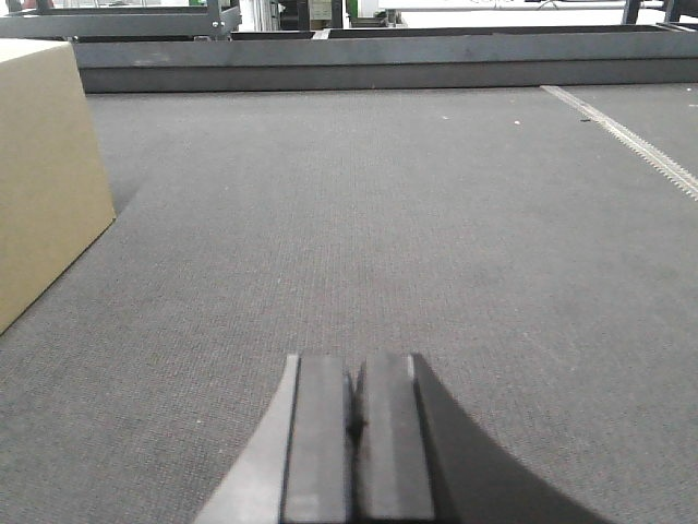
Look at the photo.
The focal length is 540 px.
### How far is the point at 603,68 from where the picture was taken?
91.2 cm

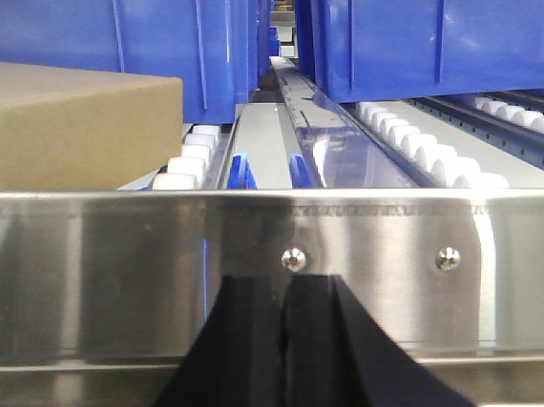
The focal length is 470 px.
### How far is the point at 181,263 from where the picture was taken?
17.9 cm

